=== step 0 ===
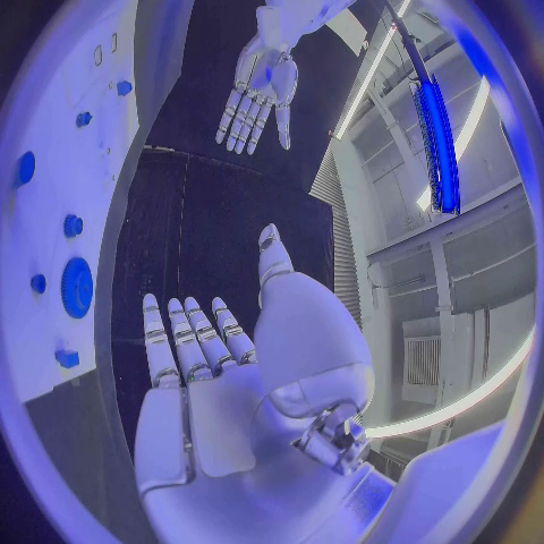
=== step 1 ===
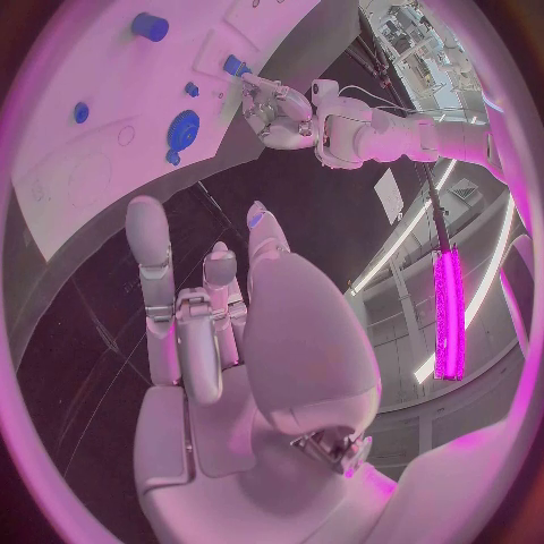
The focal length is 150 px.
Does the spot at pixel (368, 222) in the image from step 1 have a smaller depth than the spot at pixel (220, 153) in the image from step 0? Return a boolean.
false
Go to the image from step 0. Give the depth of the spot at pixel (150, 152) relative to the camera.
60.1 cm
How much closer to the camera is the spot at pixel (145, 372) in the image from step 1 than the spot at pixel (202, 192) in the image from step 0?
24.4 cm
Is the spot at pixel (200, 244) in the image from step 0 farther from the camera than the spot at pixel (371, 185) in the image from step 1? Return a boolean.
false
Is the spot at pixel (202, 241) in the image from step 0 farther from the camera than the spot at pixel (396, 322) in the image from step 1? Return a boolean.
false
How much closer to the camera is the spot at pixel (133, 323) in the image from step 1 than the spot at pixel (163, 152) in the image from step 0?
13.1 cm
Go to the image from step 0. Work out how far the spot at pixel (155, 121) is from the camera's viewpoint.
54.7 cm
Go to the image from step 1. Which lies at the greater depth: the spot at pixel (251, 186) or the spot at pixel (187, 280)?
the spot at pixel (251, 186)
